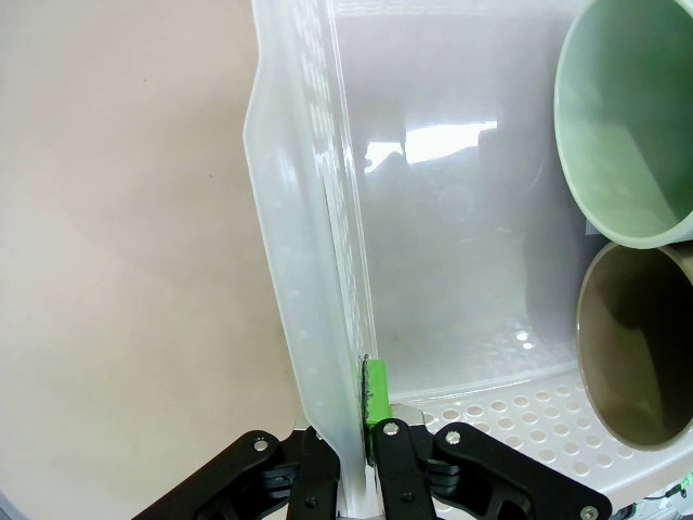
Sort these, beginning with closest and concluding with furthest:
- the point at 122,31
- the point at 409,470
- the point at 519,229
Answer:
the point at 409,470
the point at 122,31
the point at 519,229

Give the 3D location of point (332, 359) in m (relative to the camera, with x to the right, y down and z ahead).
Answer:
(-0.003, 0.022, 0.091)

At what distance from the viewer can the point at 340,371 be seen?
0.09 meters

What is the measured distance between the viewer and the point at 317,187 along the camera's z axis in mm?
83

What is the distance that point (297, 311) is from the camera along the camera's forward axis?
0.08 metres

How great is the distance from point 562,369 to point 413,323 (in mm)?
98

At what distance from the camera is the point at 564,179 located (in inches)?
6.83

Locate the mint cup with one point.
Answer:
[633, 120]

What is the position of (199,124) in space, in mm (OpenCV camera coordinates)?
(-60, -58, 145)

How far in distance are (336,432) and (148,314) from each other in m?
0.13

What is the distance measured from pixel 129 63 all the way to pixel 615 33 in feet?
0.71

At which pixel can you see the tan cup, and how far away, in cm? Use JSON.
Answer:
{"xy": [639, 347], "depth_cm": 16.5}

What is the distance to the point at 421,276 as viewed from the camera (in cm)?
18.8

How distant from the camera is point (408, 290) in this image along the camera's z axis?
191 millimetres

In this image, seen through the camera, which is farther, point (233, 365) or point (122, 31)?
point (233, 365)

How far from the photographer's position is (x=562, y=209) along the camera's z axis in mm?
178

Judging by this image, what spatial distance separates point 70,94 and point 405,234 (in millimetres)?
174

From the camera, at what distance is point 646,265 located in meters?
0.16

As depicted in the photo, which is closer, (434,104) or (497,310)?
(434,104)
